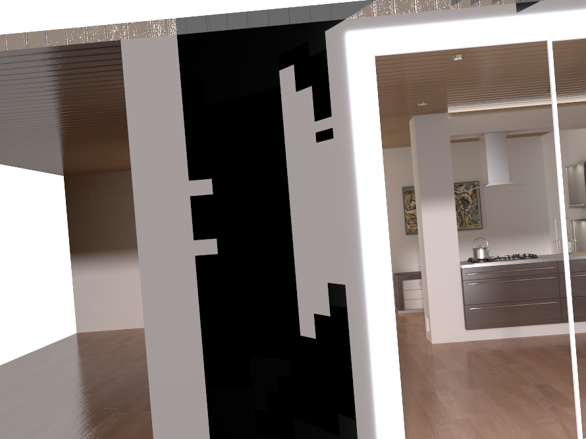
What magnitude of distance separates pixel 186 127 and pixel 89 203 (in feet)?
23.5

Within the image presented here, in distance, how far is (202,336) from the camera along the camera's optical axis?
351 centimetres

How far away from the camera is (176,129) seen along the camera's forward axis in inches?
139

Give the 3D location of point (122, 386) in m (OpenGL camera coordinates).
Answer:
(-1.76, -1.73, -6.05)

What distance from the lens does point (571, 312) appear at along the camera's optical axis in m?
3.40

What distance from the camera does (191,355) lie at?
3.51 metres

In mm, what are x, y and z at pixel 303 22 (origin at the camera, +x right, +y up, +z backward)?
(65, 1168, -3489)

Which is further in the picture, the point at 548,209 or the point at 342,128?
the point at 548,209

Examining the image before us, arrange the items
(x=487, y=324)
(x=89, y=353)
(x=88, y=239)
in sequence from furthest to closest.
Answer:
(x=88, y=239), (x=89, y=353), (x=487, y=324)

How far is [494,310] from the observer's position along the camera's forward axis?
22.0ft

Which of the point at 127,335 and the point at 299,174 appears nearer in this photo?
the point at 299,174

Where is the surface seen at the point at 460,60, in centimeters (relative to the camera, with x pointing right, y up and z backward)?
(132, 125, -457)

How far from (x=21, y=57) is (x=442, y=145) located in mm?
4640

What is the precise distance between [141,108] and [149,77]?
0.20m

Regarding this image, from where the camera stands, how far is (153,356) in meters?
3.53

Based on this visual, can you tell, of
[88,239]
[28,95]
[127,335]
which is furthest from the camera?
[88,239]

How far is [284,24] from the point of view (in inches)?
138

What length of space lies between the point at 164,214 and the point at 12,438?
258 cm

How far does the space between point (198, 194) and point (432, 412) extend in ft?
8.10

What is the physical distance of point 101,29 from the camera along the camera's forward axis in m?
3.57

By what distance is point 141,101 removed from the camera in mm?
3547

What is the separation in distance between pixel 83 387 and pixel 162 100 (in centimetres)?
386

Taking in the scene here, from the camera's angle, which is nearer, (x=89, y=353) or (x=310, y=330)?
(x=310, y=330)
